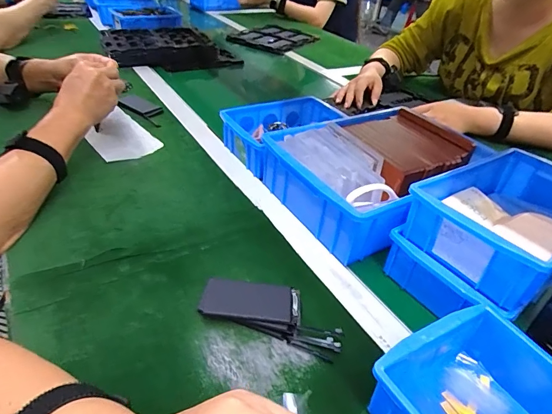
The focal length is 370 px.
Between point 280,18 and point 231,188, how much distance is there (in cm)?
130.8

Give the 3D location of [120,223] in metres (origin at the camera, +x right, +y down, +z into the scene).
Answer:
(-0.195, 0.021, 0.457)

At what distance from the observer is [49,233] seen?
0.439 m

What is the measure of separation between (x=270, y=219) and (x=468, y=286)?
0.245 metres

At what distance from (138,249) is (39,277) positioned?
103 mm

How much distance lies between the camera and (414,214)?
14.98 inches

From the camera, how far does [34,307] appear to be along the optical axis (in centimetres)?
34.9

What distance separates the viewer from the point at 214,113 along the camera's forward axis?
3.916 feet

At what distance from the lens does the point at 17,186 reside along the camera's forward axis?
1.343 ft

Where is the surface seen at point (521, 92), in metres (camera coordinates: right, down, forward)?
(0.526, -0.247, 0.821)

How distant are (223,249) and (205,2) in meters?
1.444

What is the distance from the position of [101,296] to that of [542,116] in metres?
0.828

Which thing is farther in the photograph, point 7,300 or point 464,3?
point 464,3

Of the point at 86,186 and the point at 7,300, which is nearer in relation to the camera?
the point at 7,300

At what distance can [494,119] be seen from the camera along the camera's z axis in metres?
0.732

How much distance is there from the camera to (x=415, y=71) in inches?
40.35

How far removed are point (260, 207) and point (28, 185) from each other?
0.285 metres

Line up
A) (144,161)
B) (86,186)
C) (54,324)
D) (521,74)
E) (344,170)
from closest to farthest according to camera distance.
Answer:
(54,324) < (344,170) < (86,186) < (144,161) < (521,74)

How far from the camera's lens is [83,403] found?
0.675 feet

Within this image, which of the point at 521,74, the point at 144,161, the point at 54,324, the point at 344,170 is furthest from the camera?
the point at 521,74

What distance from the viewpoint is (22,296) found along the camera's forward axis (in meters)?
0.358

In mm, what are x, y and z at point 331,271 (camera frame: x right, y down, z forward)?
(63, 74, 427)

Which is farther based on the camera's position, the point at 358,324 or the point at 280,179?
the point at 280,179
